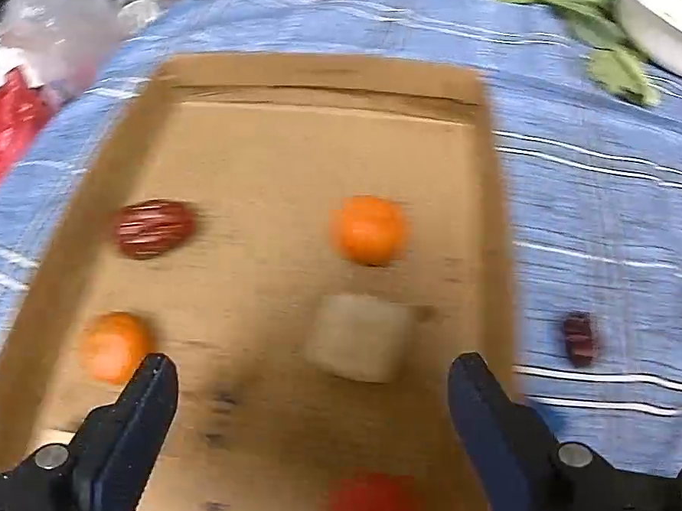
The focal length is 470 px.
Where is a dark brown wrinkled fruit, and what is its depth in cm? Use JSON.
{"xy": [152, 229], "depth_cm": 22.1}
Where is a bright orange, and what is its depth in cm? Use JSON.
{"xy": [369, 226], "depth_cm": 21.0}
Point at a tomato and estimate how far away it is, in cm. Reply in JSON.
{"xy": [373, 509], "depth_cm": 13.9}
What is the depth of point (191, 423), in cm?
18.2
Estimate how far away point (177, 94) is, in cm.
30.2
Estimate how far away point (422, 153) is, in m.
0.27
